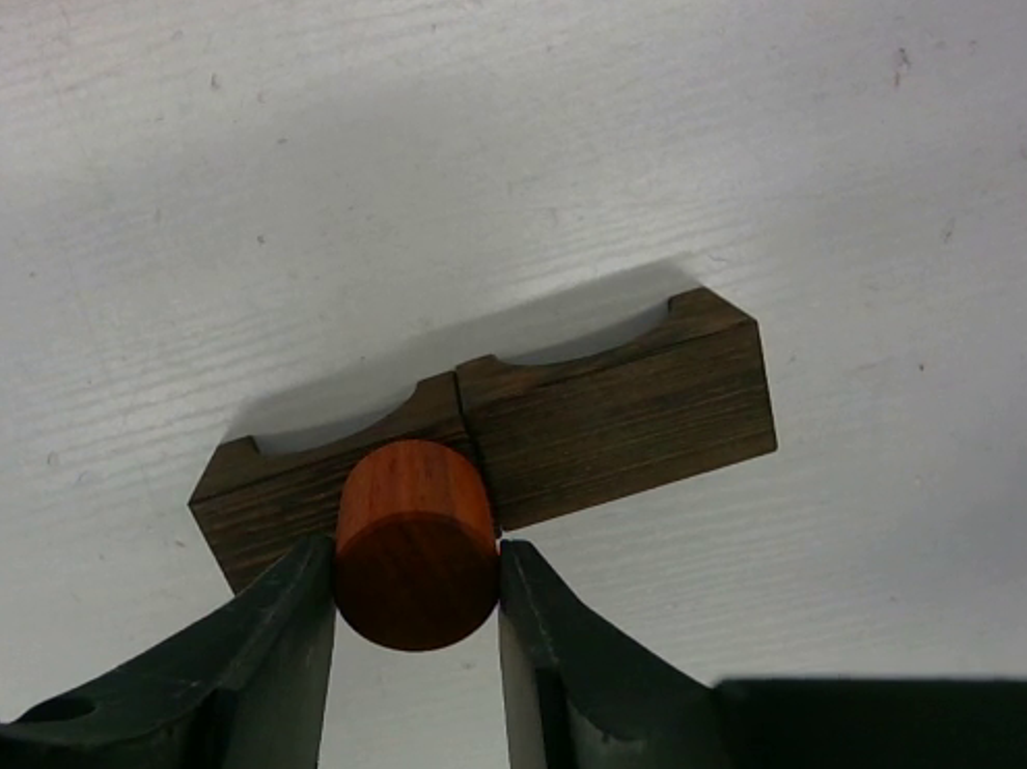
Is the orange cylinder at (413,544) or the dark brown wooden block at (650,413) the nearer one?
The orange cylinder

